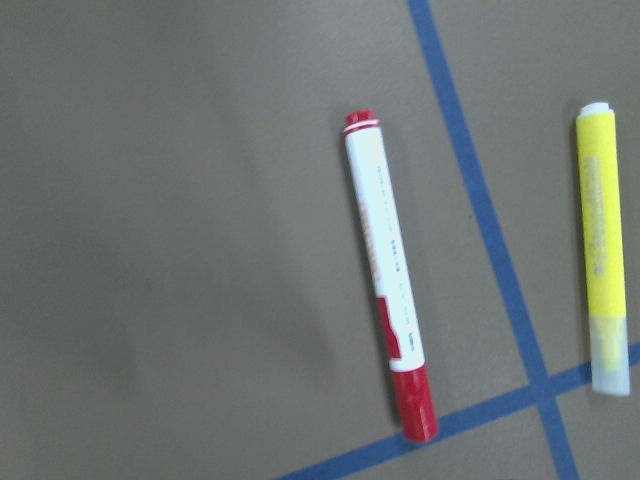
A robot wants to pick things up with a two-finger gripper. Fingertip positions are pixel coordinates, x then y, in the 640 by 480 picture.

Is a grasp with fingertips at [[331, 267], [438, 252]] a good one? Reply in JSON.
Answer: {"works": true}

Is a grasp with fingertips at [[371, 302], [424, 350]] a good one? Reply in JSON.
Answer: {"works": false, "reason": "slips"}

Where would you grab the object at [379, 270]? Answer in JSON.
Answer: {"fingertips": [[332, 266], [439, 256]]}

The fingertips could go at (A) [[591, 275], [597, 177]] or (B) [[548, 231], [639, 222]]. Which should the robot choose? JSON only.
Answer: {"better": "B", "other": "too_narrow"}

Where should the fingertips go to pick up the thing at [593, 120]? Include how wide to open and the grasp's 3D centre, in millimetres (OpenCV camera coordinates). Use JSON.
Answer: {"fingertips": [[560, 253], [629, 247]], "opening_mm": 34, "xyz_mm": [126, 4, 212]}

